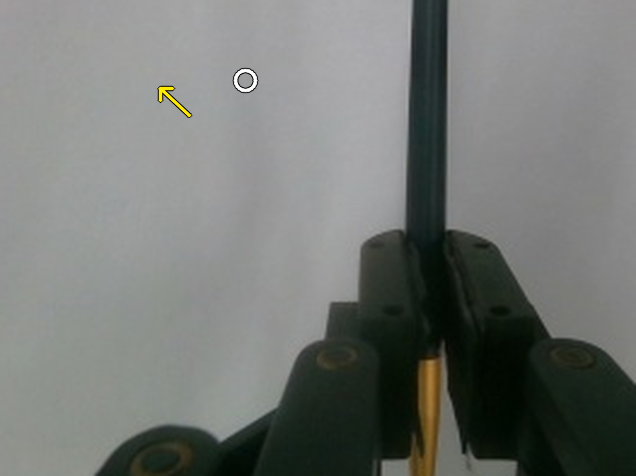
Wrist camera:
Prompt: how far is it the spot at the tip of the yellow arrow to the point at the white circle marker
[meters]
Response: about 0.024 m

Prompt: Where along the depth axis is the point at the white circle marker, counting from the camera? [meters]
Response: about 0.158 m

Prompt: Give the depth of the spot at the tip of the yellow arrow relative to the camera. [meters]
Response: about 0.158 m

